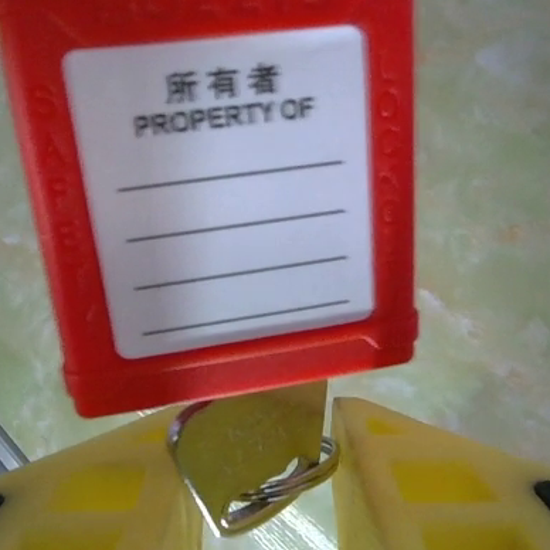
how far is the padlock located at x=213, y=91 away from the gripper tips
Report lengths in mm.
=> 65 mm
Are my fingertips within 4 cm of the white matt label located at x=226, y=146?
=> nope
